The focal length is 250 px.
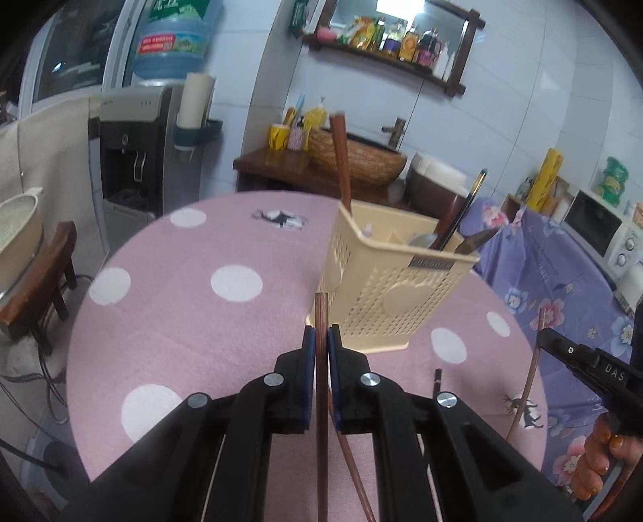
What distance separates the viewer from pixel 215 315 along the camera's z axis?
0.264 m

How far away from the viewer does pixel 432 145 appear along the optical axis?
100.3 centimetres

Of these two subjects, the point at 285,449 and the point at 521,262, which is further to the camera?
the point at 521,262

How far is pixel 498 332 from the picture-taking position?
1.240ft

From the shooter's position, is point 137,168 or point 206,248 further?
point 137,168

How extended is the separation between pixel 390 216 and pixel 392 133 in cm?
91.8

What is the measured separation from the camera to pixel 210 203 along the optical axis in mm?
457

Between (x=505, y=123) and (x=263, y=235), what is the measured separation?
1.317 metres

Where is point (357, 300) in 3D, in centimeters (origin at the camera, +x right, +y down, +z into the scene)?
(3.1, 2.6, 20.8)

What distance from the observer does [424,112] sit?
915 millimetres

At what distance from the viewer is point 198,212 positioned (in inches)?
16.50

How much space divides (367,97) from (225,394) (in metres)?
1.201

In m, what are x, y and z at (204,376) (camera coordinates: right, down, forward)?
(-0.114, 0.103, 0.203)

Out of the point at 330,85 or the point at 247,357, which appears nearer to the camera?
the point at 247,357

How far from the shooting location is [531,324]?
2.192 ft

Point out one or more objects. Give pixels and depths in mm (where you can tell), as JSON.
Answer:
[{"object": "pink polka-dot table", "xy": [193, 321], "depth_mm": 247}, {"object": "purple flowered cloth", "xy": [555, 289]}, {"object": "loose thin stick", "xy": [352, 463], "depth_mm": 169}, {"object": "water dispenser", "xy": [137, 153]}, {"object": "brown chopstick", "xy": [322, 402]}, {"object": "cream perforated utensil holder", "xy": [386, 281], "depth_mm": 196}]

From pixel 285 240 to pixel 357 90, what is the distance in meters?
0.940

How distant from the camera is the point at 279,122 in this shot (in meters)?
1.000
